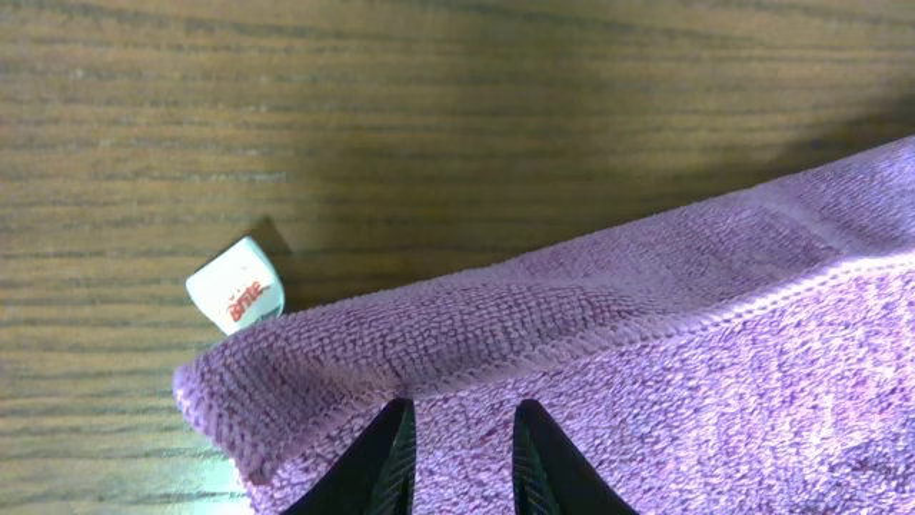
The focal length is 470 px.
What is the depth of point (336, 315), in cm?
10.0
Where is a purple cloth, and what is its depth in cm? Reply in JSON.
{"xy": [691, 398], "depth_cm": 12.4}
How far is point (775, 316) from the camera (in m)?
0.125
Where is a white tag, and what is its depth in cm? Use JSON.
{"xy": [233, 286], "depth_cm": 11.4}
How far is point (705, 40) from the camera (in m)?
0.131
